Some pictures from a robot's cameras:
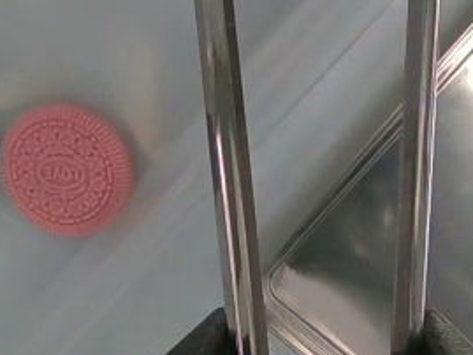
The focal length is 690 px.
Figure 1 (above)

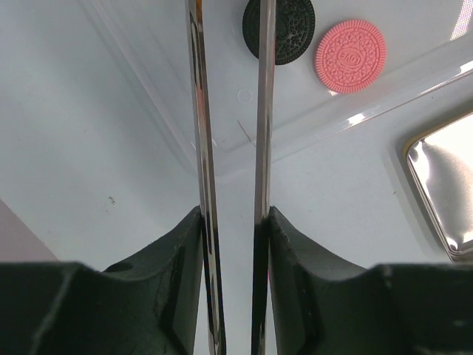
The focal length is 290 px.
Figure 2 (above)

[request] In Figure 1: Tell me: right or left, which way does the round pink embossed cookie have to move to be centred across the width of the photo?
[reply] Right
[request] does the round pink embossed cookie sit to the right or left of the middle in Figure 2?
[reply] Right
